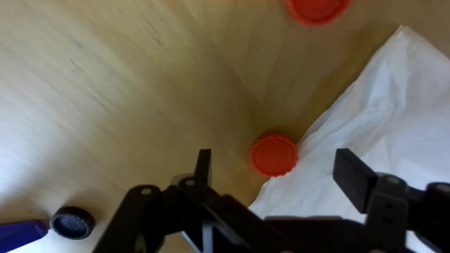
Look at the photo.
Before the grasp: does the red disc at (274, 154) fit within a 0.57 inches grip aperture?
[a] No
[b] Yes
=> a
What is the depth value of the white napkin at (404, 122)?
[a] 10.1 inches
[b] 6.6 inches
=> b
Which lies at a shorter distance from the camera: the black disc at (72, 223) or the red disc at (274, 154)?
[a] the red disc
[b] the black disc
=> a
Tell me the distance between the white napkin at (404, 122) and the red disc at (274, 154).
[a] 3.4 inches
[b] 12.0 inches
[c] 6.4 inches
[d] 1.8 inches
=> a
